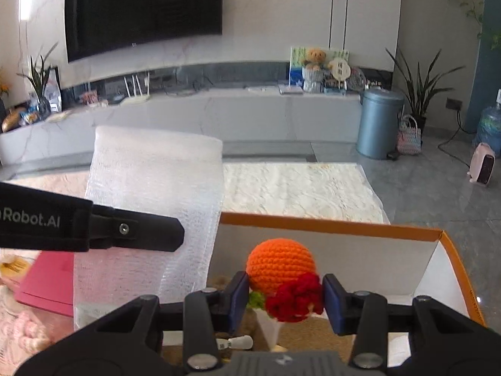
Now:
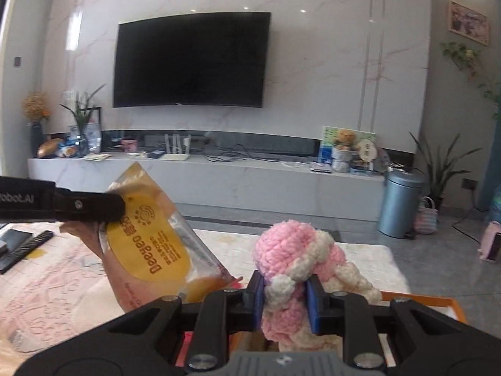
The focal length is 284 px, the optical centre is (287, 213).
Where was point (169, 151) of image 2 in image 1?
[130, 94]
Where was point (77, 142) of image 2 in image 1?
[37, 107]
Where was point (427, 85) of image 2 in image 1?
[402, 1]
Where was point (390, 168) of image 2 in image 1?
[366, 87]
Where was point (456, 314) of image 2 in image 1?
[448, 252]
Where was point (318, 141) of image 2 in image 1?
[286, 64]
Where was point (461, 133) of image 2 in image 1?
[443, 51]
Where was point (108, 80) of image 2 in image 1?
[60, 38]
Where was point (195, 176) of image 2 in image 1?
[158, 115]
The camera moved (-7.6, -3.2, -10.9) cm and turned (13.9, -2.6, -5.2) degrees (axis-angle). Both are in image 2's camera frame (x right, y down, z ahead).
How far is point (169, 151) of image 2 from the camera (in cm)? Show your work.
Match in image 1: (130, 94)
Lens distortion: too large to triangulate
Estimated depth ≈ 194.9 cm
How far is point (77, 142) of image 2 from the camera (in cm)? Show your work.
Match in image 1: (37, 107)
Lens distortion: too large to triangulate
Estimated depth ≈ 182.9 cm
